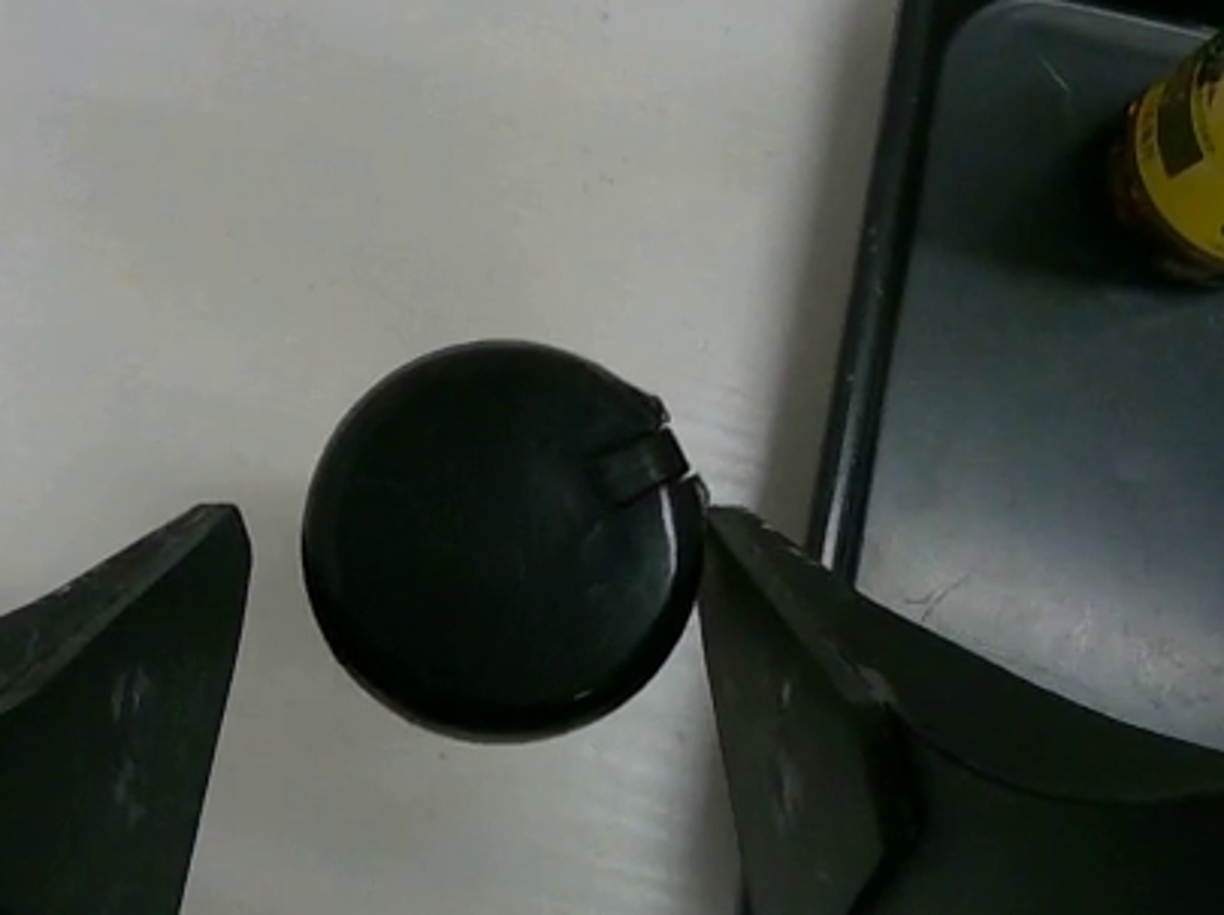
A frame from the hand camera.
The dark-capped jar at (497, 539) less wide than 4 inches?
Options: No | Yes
Yes
